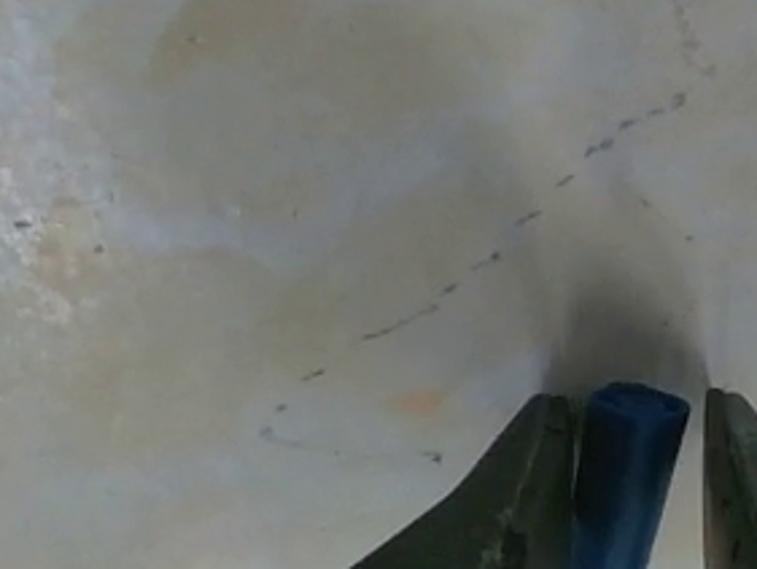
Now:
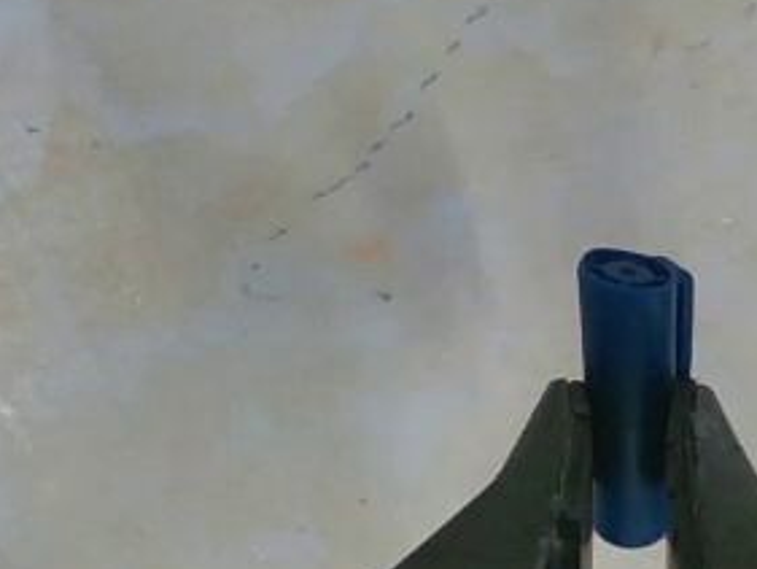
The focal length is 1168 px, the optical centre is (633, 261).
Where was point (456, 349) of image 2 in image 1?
hidden
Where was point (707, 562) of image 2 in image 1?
on the gripper
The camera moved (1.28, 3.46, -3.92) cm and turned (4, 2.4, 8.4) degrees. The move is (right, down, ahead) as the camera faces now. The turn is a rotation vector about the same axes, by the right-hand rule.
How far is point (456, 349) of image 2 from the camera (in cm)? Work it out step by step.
Match in image 1: hidden, so can't triangulate
Depth by eye ≈ 19.4 cm
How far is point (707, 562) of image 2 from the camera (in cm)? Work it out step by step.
Match in image 1: it moves with the camera, so can't triangulate
Depth by eye ≈ 10.0 cm
